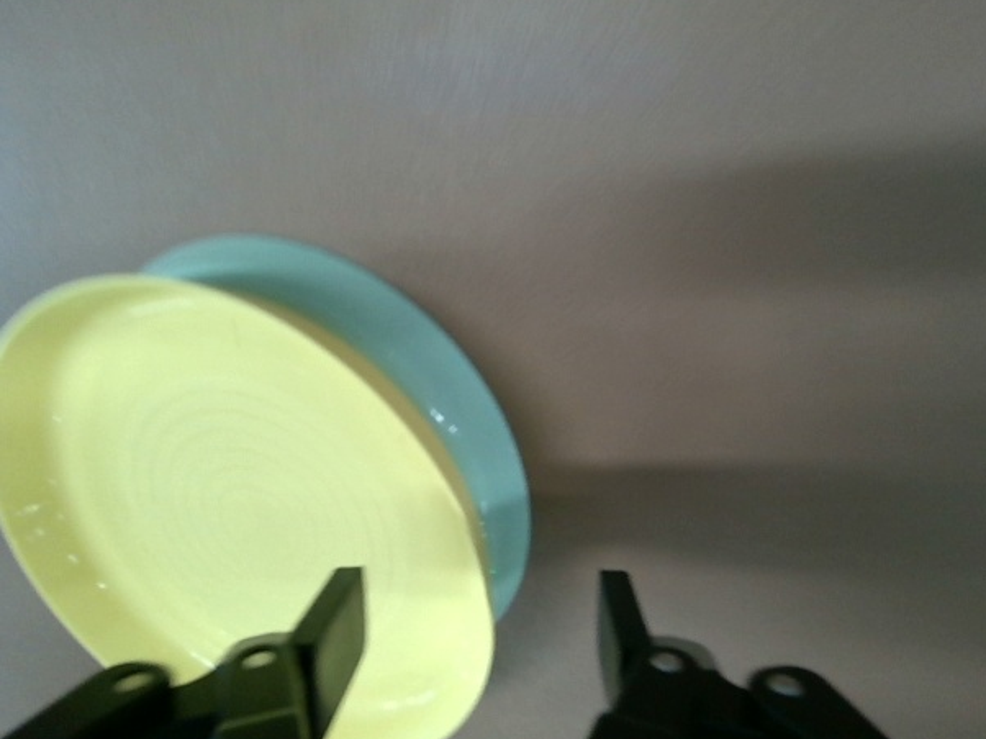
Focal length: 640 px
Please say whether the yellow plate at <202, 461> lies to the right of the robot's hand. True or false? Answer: false
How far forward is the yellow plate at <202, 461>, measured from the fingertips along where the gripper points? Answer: 5.7 cm
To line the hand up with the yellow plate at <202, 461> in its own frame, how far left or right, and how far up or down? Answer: left by 10.1 cm, up by 2.3 cm
